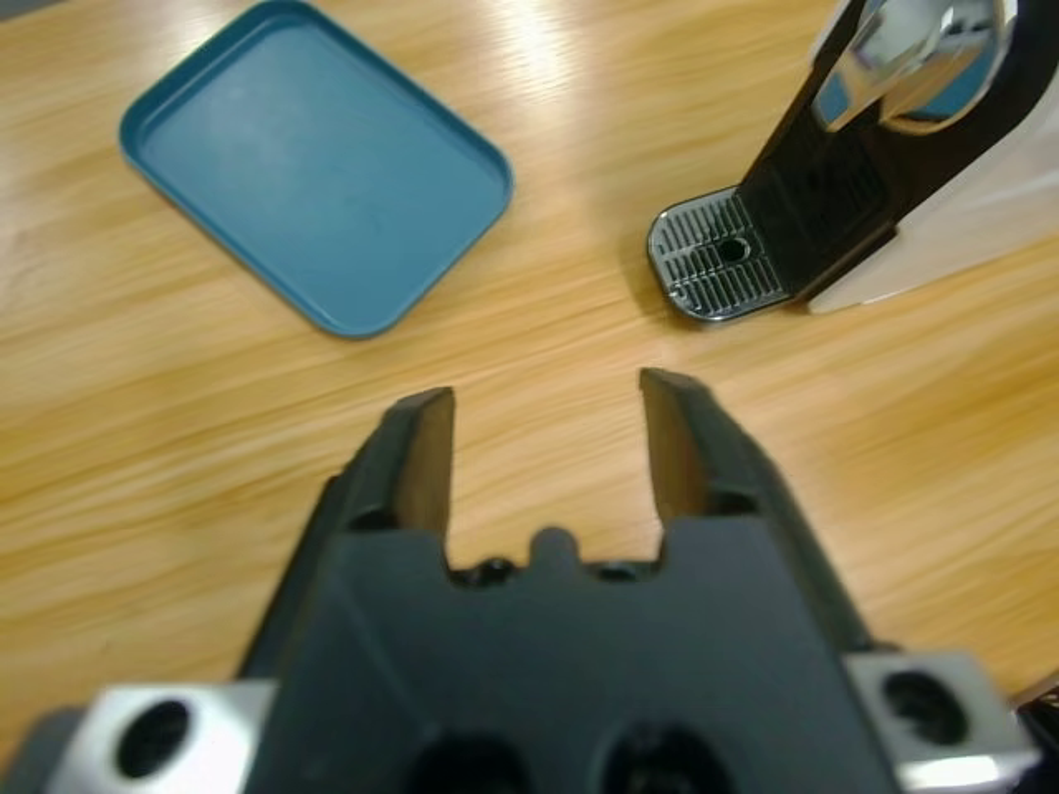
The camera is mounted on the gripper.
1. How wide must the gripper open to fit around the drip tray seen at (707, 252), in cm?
About 7.2 cm
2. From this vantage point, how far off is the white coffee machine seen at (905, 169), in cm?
About 20.6 cm
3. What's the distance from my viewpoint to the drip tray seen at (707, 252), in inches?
About 12.2 in
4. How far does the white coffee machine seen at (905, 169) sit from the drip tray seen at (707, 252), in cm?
About 11.6 cm
